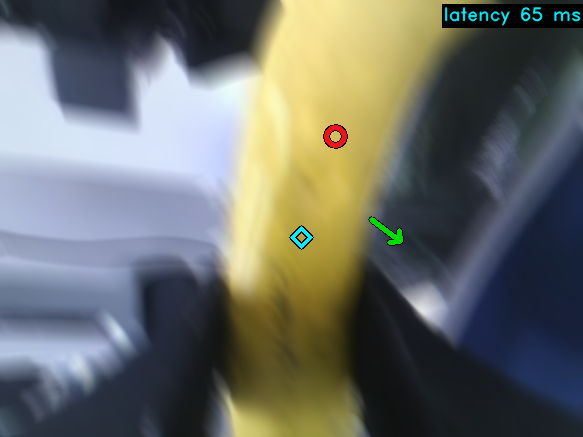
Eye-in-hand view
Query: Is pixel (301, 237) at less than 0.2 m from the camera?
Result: yes
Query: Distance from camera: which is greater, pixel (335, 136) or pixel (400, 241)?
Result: pixel (400, 241)
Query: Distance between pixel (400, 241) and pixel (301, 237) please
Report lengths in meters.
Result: 0.175
